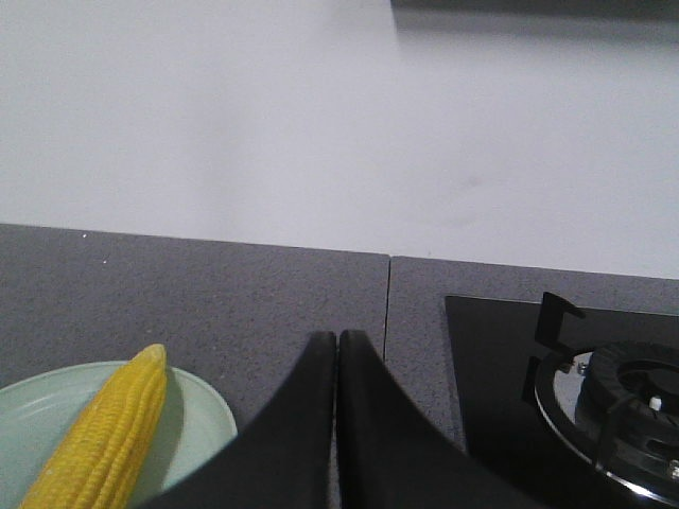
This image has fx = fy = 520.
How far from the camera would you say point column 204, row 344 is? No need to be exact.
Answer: 48cm.
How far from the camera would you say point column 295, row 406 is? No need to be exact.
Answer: 8cm.
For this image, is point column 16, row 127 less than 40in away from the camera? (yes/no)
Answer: Yes.
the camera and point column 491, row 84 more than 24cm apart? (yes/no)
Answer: Yes.
